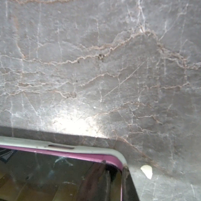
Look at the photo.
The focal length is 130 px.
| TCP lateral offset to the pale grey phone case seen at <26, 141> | left by 7 cm |
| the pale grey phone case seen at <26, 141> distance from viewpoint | 11 cm |
